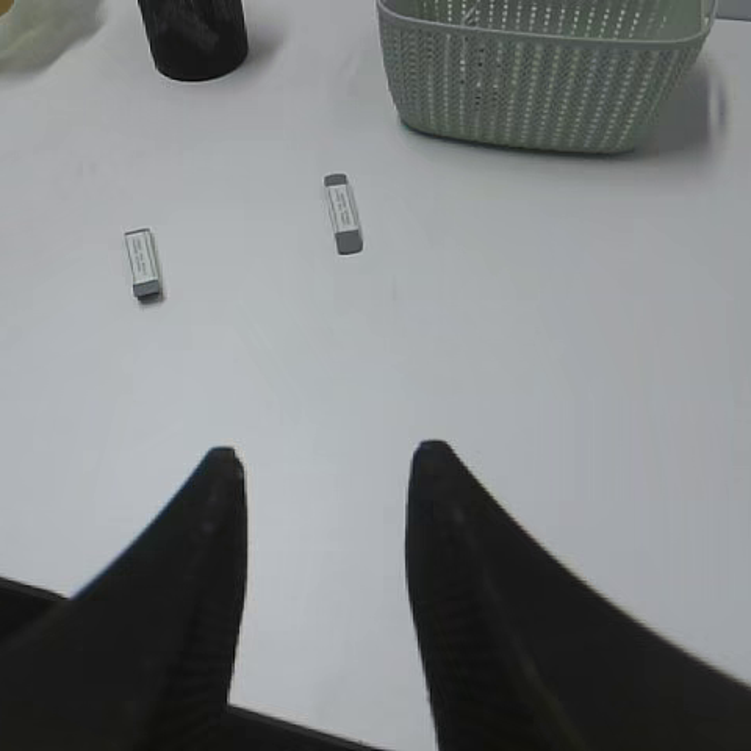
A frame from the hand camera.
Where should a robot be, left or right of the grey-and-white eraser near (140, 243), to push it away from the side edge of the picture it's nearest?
left
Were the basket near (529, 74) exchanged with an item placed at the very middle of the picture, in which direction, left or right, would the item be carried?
right
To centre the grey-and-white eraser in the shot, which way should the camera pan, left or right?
left
